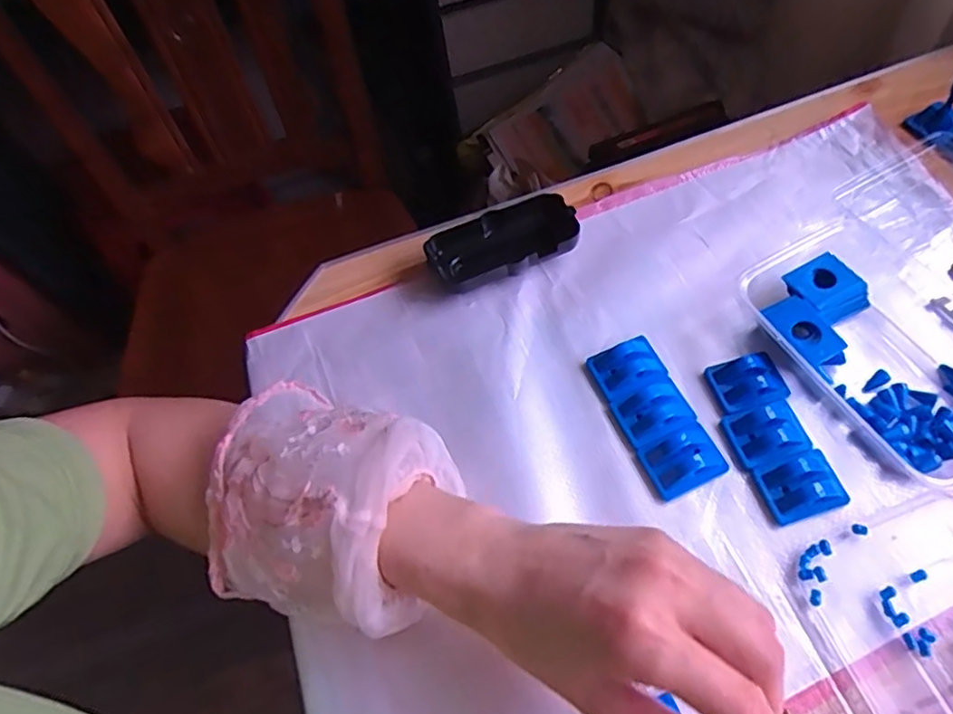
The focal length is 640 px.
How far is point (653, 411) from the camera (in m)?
0.382
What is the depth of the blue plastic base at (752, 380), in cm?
39.7
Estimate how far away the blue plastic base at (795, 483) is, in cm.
35.7
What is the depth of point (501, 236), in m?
0.449
